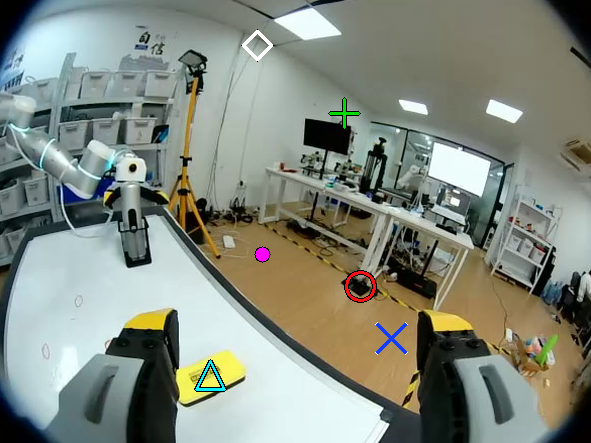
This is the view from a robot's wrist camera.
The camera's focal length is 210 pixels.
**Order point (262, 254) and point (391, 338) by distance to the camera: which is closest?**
point (391, 338)

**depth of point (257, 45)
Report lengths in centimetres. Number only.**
226

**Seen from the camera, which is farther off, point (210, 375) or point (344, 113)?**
point (344, 113)

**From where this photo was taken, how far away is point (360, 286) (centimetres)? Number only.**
184

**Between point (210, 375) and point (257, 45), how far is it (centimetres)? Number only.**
344

